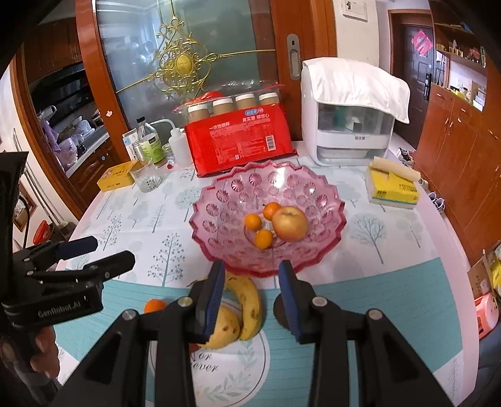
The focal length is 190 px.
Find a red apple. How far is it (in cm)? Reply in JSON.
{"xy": [289, 221], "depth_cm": 31.1}
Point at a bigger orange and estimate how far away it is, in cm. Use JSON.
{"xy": [270, 209], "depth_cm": 36.7}
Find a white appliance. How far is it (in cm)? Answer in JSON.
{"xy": [352, 102], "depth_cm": 32.8}
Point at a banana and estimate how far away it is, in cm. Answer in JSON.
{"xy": [242, 286], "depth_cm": 27.8}
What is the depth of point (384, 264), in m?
0.289
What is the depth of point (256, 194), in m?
0.427
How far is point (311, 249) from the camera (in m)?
0.290
